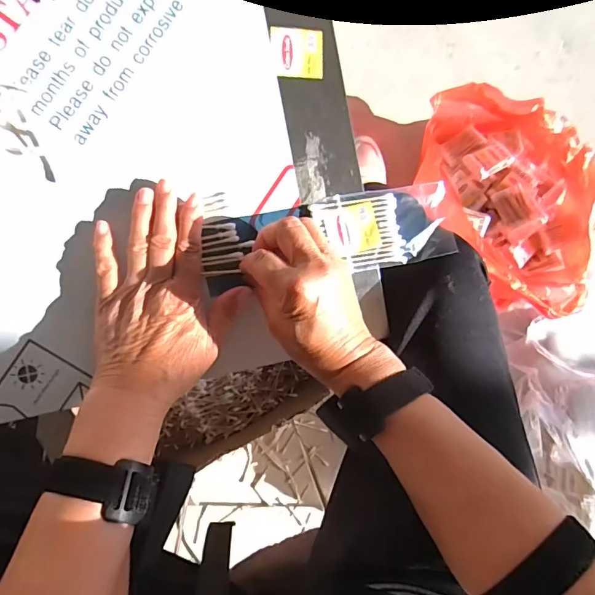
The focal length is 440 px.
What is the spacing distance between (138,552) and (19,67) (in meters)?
0.36

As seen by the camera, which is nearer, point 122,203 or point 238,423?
point 122,203

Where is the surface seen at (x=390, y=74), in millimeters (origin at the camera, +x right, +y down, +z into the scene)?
(180, -435, 858)

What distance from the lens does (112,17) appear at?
0.35 metres

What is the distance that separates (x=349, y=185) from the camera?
37.8 centimetres

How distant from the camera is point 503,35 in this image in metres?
0.89

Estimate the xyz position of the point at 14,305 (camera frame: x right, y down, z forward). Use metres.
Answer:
(-0.217, 0.006, 0.339)

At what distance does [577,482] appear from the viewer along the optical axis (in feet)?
2.28

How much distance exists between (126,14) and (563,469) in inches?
33.27

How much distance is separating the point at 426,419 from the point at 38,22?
16.08 inches

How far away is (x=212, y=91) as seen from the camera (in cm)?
36.2

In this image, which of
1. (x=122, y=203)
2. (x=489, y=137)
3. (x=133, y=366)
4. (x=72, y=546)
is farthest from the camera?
(x=489, y=137)

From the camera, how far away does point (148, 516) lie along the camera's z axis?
0.30 m

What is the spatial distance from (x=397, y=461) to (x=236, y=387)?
0.46 meters

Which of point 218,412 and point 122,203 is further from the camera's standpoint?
point 218,412

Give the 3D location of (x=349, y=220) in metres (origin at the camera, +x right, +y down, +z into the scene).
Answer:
(0.044, -0.065, 0.373)

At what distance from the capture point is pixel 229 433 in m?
0.73

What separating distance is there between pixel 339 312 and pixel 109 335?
0.552 ft

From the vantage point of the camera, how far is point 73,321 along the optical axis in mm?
345

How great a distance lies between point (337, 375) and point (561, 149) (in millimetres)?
643

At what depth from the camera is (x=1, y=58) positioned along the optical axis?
333mm

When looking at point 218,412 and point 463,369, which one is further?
point 218,412

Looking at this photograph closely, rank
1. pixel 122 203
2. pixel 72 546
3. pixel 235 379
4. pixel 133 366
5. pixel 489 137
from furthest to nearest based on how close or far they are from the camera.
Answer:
pixel 489 137, pixel 235 379, pixel 122 203, pixel 133 366, pixel 72 546
